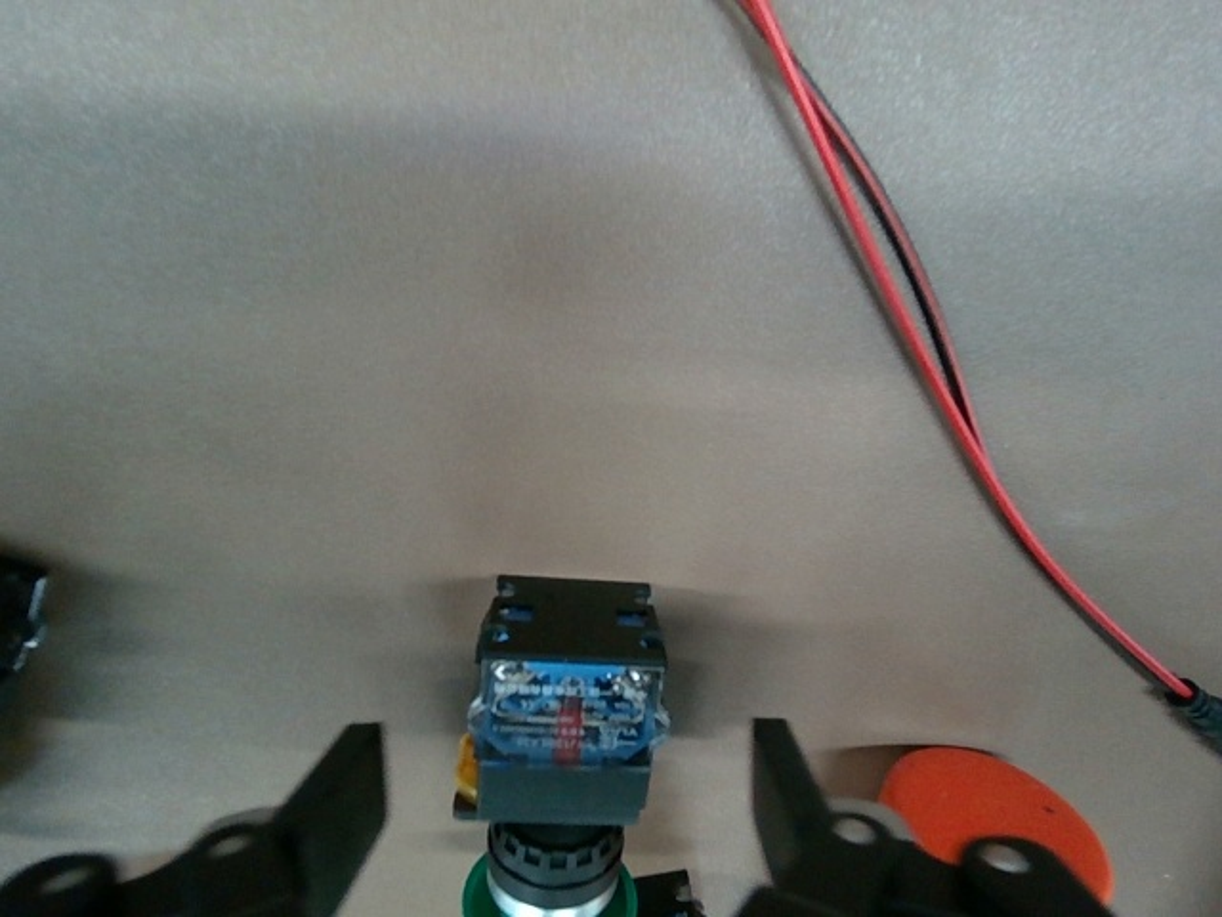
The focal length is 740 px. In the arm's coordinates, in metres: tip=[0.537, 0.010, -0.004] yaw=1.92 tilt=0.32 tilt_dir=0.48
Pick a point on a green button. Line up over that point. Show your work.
Green button: pixel (569, 711)
Going straight down, the gripper lands at: (570, 746)
Gap right in the image ≈ 0.002 m
Gap up in the image ≈ 0.028 m
Image right, in the arm's axes = (cos(yaw), sin(yaw)) = (cos(1.92), sin(1.92)) = (-0.342, 0.940)
Image up, in the arm's axes = (-sin(yaw), cos(yaw)) = (-0.940, -0.342)
Move = gap right × image right + gap up × image up = 0.002 × (-0.342, 0.940) + 0.028 × (-0.940, -0.342) = (-0.027, -0.008) m
Target = tip + move = (0.537, 0.010) + (-0.027, -0.008) = (0.510, 0.002) m
Distance to move = √((-0.027)² + (-0.008)²) = 0.028 m
Lined up before moving (within 0.02 m)? 0.028 ≥ 0.02, so no
